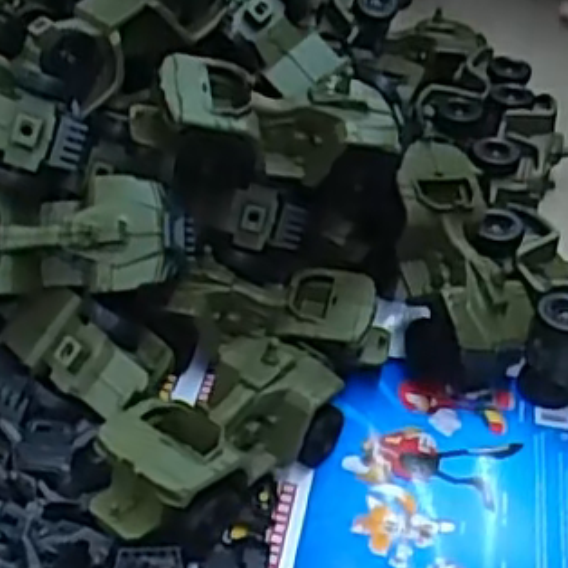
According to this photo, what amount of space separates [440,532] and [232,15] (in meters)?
0.420

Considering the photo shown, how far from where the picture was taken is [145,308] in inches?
28.94

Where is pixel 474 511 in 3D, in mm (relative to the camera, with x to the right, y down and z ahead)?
(127, 151, 687)

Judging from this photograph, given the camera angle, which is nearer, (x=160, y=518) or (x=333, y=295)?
(x=160, y=518)

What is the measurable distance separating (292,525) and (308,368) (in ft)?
0.341

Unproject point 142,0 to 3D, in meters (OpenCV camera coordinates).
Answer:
(-0.103, -0.205, 0.743)

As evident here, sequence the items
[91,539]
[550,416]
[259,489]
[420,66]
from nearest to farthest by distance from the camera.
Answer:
[91,539] < [259,489] < [550,416] < [420,66]

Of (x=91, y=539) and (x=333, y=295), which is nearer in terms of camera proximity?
(x=91, y=539)

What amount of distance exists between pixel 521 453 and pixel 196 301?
10.09 inches

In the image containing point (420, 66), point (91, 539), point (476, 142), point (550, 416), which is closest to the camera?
point (91, 539)

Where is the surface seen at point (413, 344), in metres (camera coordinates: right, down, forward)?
(0.099, 0.047, 0.792)

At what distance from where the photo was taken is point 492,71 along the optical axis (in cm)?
101.5

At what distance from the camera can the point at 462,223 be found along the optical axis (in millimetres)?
775

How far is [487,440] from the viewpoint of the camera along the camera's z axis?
739 mm

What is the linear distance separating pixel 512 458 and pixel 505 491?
0.106ft

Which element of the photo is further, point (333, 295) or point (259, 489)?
point (333, 295)

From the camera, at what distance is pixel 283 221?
75.5cm

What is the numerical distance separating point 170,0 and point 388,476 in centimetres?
38.3

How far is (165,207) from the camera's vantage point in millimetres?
693

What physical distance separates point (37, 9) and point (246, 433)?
0.360 metres

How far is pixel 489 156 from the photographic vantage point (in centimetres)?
89.6

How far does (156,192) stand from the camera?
0.694m

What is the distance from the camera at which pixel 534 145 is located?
92.5 centimetres
